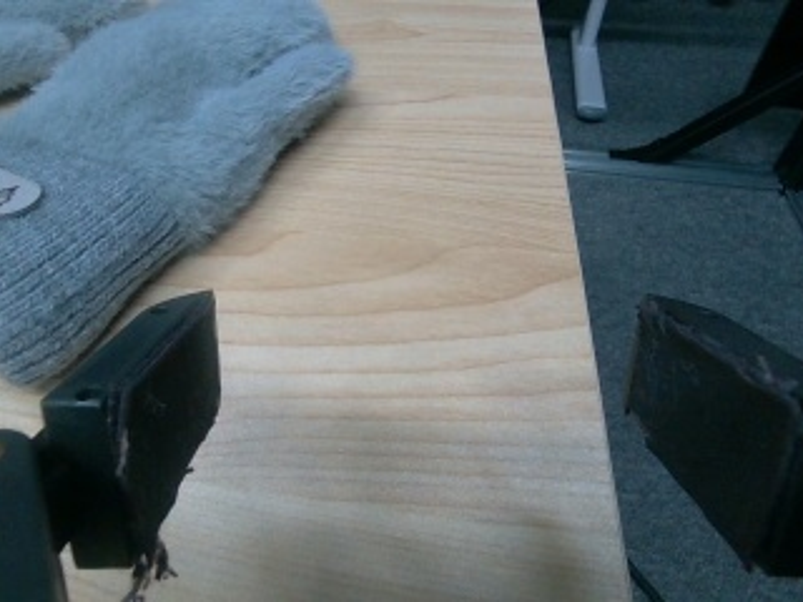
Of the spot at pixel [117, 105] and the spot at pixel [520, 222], the spot at pixel [117, 105] is higher.
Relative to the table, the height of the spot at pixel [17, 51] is 2 cm.
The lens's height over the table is 12 cm.
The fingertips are 3 cm off the table.
